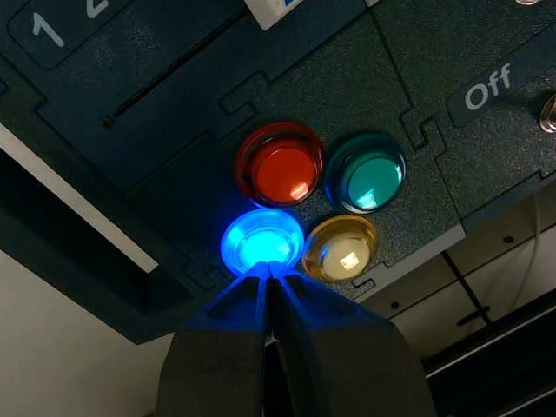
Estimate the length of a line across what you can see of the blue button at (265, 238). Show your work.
True size: about 3.2 cm
Endpoints: (220, 246), (303, 232)
Size in the image = sqrt((303 - 220)^2 + (246 - 232)^2) = 84 px
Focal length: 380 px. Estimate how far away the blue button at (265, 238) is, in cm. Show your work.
Depth = focal length * true size / size in the image = 380 * 3.2 / 84 = 14.5 cm
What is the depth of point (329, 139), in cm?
13.3
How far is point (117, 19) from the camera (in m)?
0.104
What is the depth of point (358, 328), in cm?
8.3
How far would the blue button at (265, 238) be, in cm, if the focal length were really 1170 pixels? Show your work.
Depth = focal length * true size / size in the image = 1170 * 3.2 / 84 = 44.6 cm
